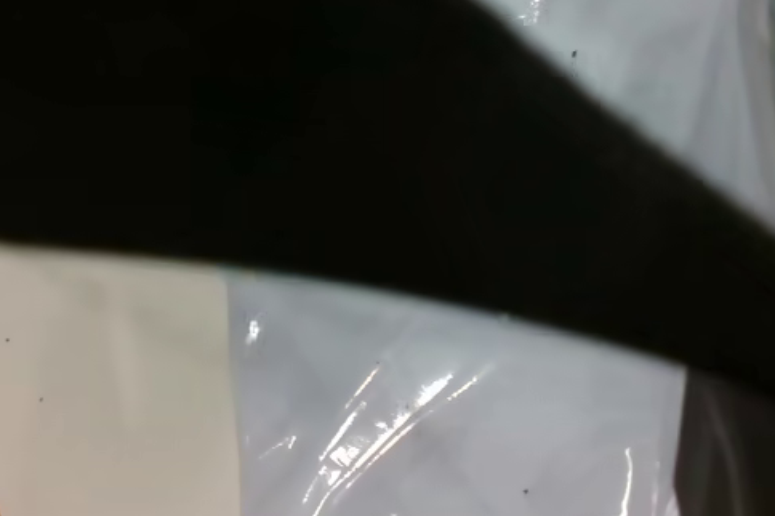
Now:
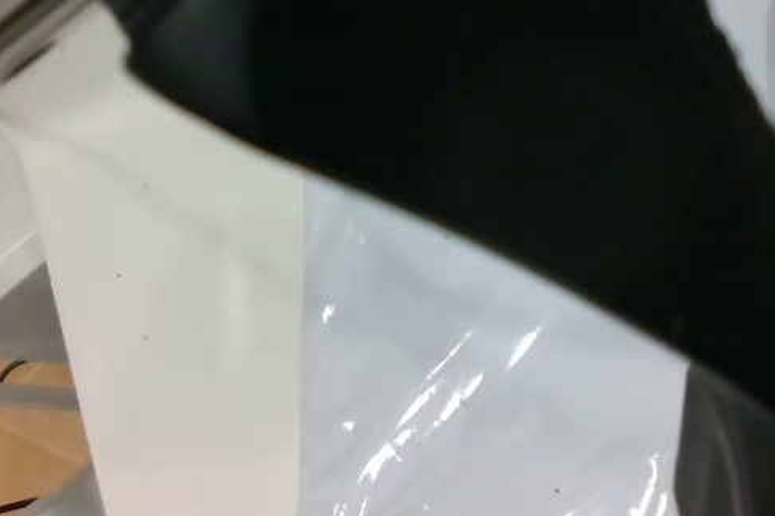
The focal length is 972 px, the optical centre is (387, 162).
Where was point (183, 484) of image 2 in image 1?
out of view
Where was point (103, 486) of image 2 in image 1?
out of view
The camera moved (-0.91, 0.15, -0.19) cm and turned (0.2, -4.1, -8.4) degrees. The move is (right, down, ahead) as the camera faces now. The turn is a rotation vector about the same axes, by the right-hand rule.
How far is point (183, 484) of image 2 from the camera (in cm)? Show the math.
In image 1: out of view, so can't triangulate
Depth by eye ≈ 30.7 cm
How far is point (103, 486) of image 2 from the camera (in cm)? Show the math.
In image 1: out of view, so can't triangulate
Depth by eye ≈ 32.9 cm
